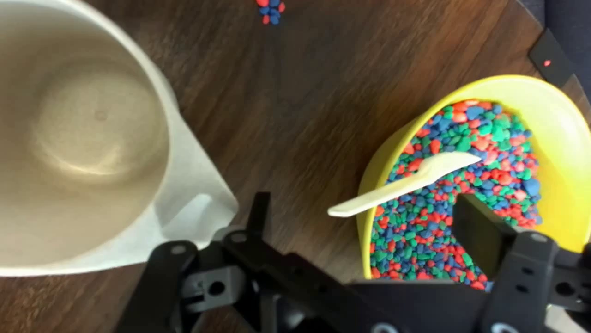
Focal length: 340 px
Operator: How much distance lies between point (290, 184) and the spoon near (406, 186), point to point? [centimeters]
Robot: ~8.3 cm.
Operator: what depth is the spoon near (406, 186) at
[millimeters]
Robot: ~168 mm.
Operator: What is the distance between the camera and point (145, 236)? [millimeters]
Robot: ~112 mm.
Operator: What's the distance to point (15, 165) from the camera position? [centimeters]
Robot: ~14.7 cm.
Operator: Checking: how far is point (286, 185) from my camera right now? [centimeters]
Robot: ~22.5 cm.
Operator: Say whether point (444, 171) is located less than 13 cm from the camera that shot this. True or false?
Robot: False.
